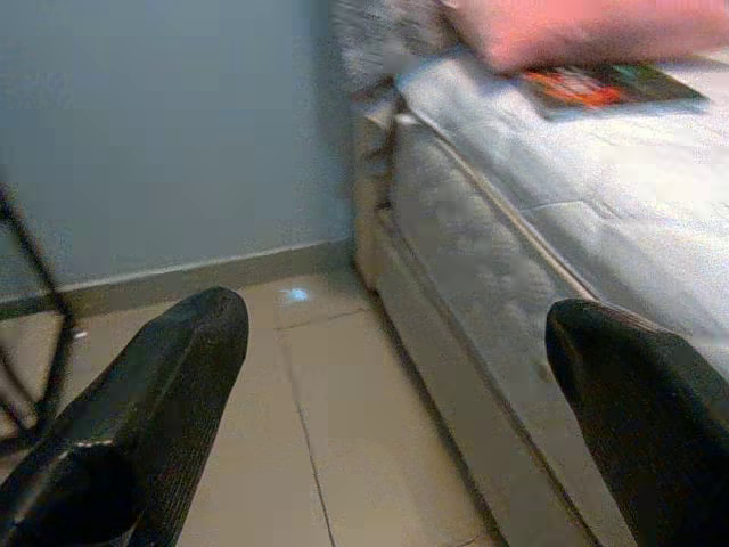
Input: Distance of pixel (649, 462) from the lens, in cm? Round it.
Output: About 7 cm.
Input: Find the real distance, not the image one, between pixel (168, 410) and pixel (507, 105). Give it in cm. Round it.
Output: About 59 cm.
Input: Pixel (183, 504) is how far from pixel (691, 234), in cm? Round it.
Output: About 42 cm.
Input: From the camera, how far is pixel (691, 234), in cm? Round it.
Output: About 37 cm.
